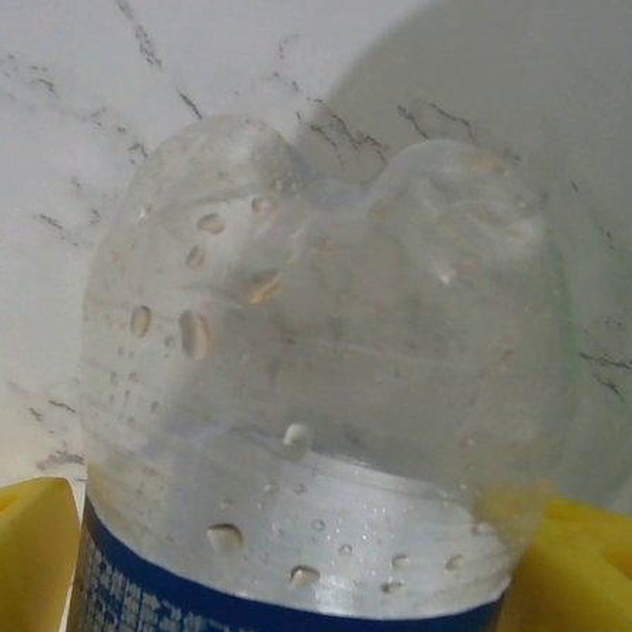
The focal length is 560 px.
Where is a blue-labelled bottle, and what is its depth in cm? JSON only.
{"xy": [314, 480], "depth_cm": 6.6}
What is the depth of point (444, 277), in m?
0.108
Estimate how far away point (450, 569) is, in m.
0.066
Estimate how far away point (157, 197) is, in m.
0.101
